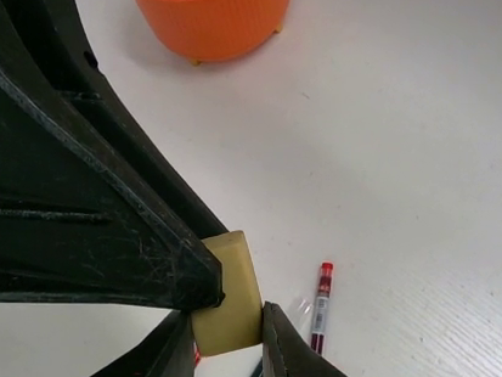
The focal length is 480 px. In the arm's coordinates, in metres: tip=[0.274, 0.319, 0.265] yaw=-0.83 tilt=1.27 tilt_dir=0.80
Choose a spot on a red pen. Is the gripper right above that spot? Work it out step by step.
Red pen: at (326, 270)
Where the gripper would land: (230, 314)
Offset right in the picture ~ 0.026 m
Offset up in the picture ~ 0.093 m
Picture right, in the arm's axes = (cos(yaw), sin(yaw)) = (cos(-0.83), sin(-0.83)) = (0.675, -0.738)
Picture up, in the arm's axes = (-sin(yaw), cos(yaw)) = (0.738, 0.675)
Move = offset right * picture right + offset up * picture up = 0.026 * (0.675, -0.738) + 0.093 * (0.738, 0.675) = (0.086, 0.044) m
New position = tip + move = (0.274, 0.319) + (0.086, 0.044) = (0.360, 0.363) m
Distance to move = sqrt(0.086**2 + 0.044**2) = 0.097 m
Lined up (within 0.02 m)? 0.097 >= 0.02, so no
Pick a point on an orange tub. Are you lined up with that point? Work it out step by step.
Orange tub: at (210, 9)
Where the gripper would land: (230, 314)
Offset right in the picture ~ -0.050 m
Offset up in the picture ~ 0.299 m
Picture right, in the arm's axes = (cos(yaw), sin(yaw)) = (cos(-0.83), sin(-0.83)) = (0.675, -0.738)
Picture up, in the arm's axes = (-sin(yaw), cos(yaw)) = (0.738, 0.675)
Move = offset right * picture right + offset up * picture up = -0.050 * (0.675, -0.738) + 0.299 * (0.738, 0.675) = (0.187, 0.239) m
New position = tip + move = (0.274, 0.319) + (0.187, 0.239) = (0.461, 0.558) m
Distance to move = sqrt(0.187**2 + 0.239**2) = 0.303 m
Lined up (within 0.02 m)? 0.303 >= 0.02, so no
